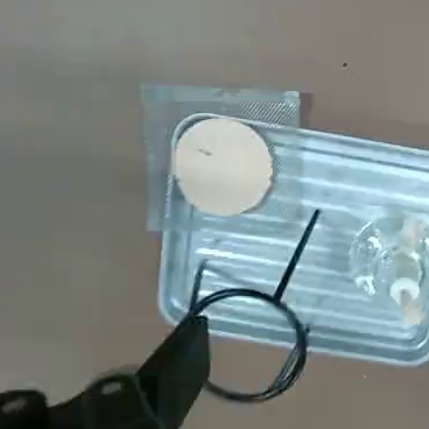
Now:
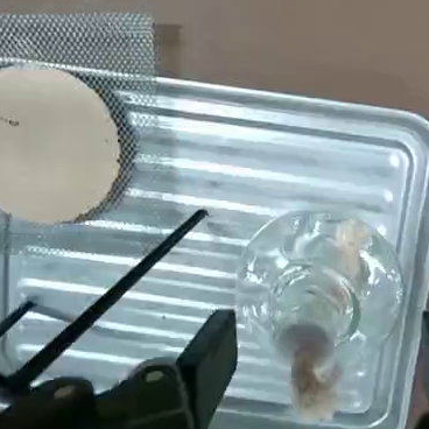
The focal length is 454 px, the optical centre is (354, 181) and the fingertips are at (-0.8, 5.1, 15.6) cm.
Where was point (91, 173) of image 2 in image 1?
[253, 185]
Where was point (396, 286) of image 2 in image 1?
out of view
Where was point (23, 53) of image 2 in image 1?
[216, 110]
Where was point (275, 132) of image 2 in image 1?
[365, 163]
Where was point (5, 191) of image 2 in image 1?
[200, 194]
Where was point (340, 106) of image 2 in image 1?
[406, 150]
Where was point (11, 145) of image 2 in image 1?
[205, 166]
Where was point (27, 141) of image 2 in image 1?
[216, 164]
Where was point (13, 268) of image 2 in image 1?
[193, 242]
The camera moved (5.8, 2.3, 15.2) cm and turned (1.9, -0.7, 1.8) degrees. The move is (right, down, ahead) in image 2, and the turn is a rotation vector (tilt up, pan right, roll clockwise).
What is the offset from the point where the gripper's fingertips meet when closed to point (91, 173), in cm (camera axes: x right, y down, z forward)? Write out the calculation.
Same point in image 1: (253, 185)
Lens distortion: small
Corrected for the turn = (253, 185) rotated by (-1.9, 0.7, -1.8) degrees = (259, 203)
Parallax in x = 259 − 91 = 168 px
Pixels from centre = 259 − 354 = -95 px
Depth = (focal length × move right − pixels from centre × move ahead) / parallax = (454 × 5.8 − (-95) × 15.2) / 168 = (2633.2 − (-1444)) / 168 = 4077.2 / 168 = 24.3 cm
Right of the camera = (x − centre x) × depth / focal length = (91 − 354) × 24.3 / 454 = -14.1 cm
Down from the camera = (y − centre y) × depth / focal length = (173 − 181) × 24.3 / 454 = -0.4 cm
From the fingertips = (right, down, depth) − fingertips = (-14.1, -0.4, 24.3) − (-0.8, 5.1, 15.6) = (-13.3, -5.5, 8.7) cm
If I closed now, would that point be between the fingertips? no
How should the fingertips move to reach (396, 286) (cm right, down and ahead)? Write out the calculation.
Same point in image 1: out of view, so can't triangulate
Depth by eye ≈ 19.8 cm
Right of the camera = (x − centre x) × depth / focal length = (396 − 354) × 19.8 / 454 = 1.8 cm
Down from the camera = (y − centre y) × depth / focal length = (286 − 181) × 19.8 / 454 = 4.6 cm
From the fingertips = (right, down, depth) − fingertips = (1.8, 4.6, 19.8) − (-0.8, 5.1, 15.6) = (2.6, -0.5, 4.2) cm
If I closed now, would that point be between the fingertips? no
